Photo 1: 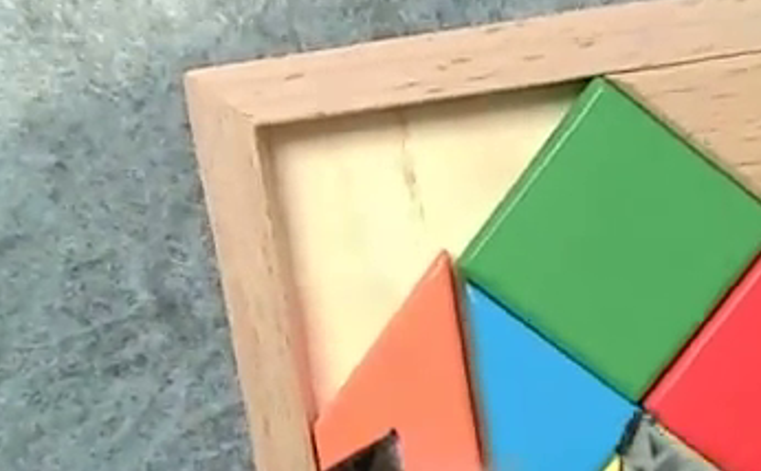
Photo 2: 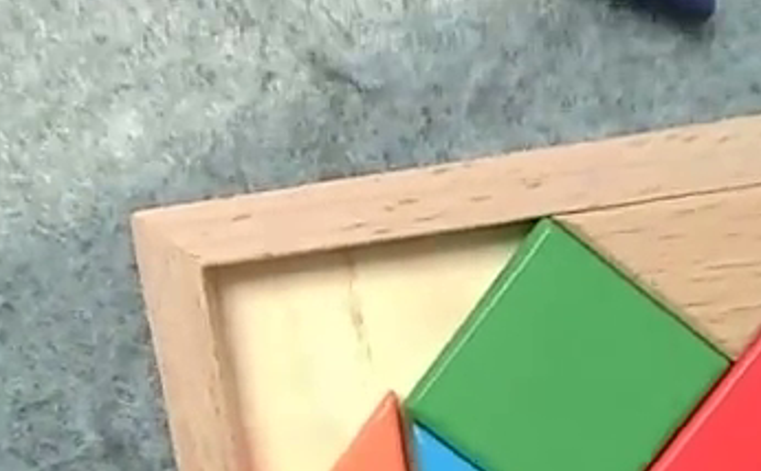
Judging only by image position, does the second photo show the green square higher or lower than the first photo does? lower
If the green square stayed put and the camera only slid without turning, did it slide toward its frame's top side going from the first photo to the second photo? yes
